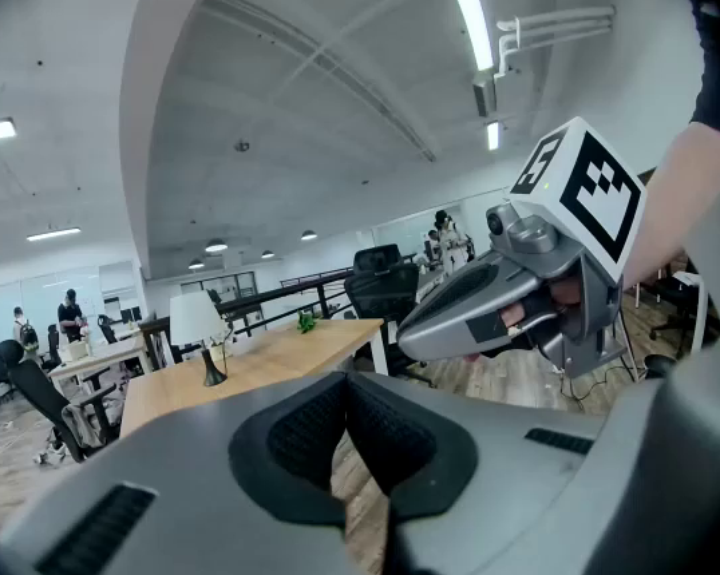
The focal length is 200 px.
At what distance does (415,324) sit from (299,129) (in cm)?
415.6

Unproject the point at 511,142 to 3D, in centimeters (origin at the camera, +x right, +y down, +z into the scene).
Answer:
(411.4, -375.6, 399.0)

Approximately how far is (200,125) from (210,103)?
461 millimetres

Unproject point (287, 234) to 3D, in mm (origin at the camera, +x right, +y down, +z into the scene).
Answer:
(-2426, -1761, 6371)

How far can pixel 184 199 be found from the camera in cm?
362.6

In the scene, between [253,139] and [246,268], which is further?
[246,268]

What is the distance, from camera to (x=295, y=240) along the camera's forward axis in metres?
6.38

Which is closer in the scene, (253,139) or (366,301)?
(366,301)

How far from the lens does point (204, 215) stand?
4690 mm

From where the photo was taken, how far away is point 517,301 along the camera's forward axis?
10.9 cm

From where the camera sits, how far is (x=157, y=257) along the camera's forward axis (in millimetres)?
4963

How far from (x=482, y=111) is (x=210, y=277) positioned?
809.3 cm

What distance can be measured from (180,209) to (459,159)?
7692mm

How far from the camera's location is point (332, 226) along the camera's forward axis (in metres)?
6.44

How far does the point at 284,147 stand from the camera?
3336mm

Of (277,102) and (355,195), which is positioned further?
(355,195)

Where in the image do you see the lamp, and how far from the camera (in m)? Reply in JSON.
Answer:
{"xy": [201, 332], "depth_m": 0.599}

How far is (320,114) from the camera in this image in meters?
2.72
